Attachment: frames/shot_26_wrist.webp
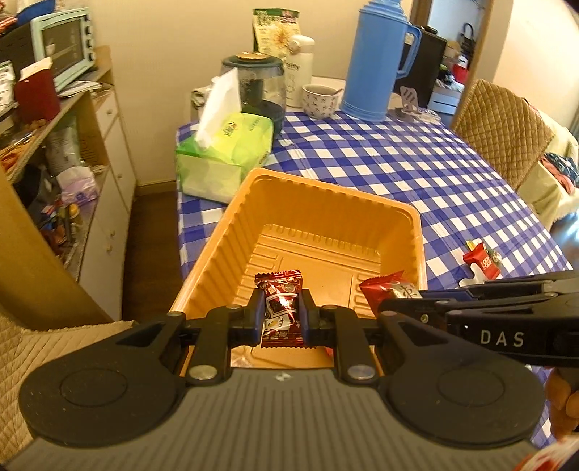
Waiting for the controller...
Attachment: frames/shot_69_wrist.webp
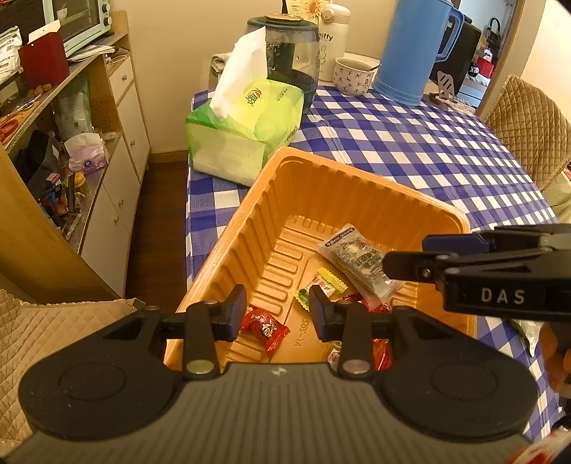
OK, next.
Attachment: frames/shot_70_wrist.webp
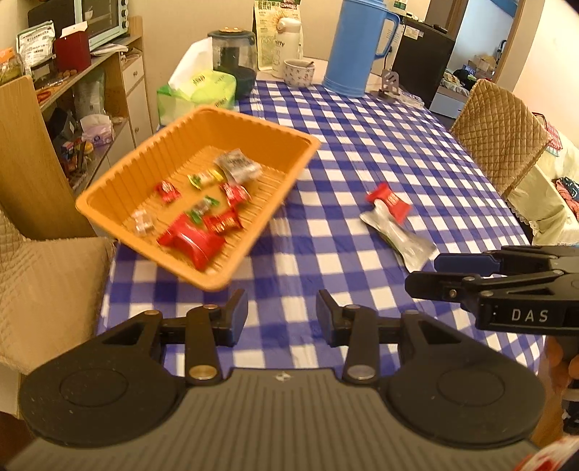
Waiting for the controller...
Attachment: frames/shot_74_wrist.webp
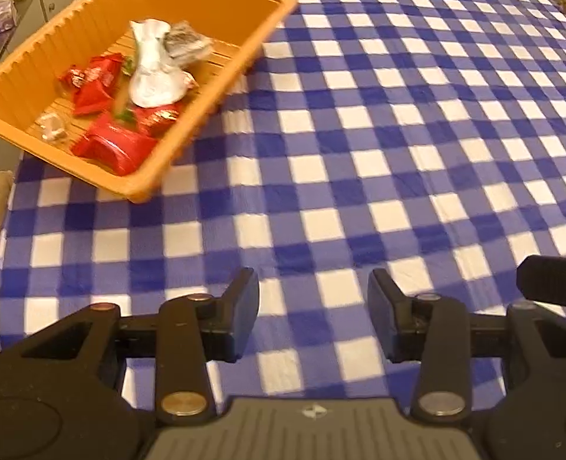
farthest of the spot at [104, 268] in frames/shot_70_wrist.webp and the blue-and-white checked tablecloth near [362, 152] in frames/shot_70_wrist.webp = spot at [104, 268] in frames/shot_70_wrist.webp
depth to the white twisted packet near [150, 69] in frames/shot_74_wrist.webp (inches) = 15
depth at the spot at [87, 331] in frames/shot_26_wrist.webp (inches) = 20
